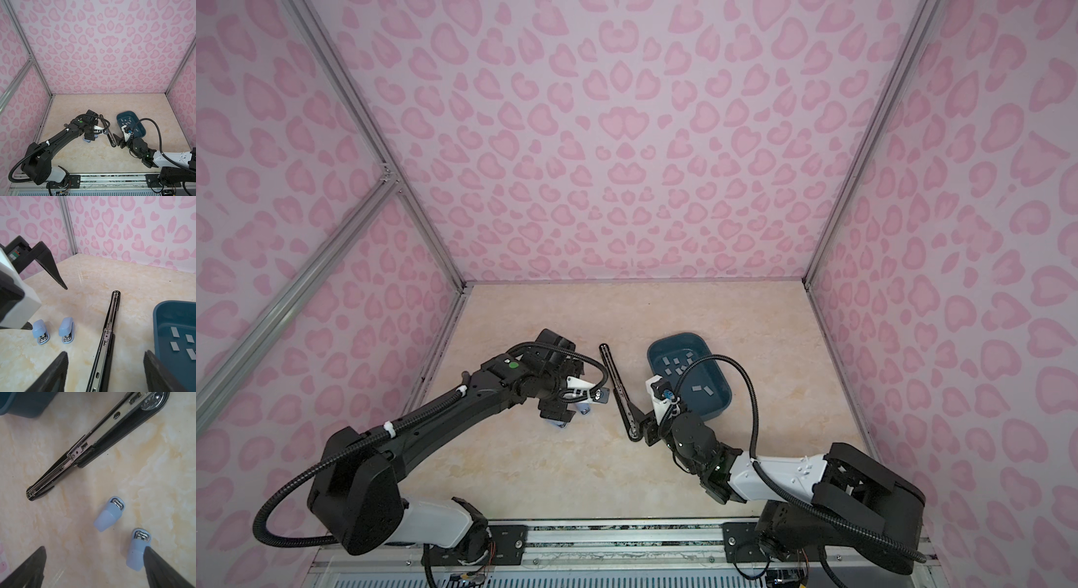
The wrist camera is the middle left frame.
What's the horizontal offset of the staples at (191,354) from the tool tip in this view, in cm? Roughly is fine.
right by 17
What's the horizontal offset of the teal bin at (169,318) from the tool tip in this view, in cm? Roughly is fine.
right by 16
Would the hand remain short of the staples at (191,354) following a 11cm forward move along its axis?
no
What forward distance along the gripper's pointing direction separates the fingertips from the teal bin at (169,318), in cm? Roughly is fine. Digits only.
15
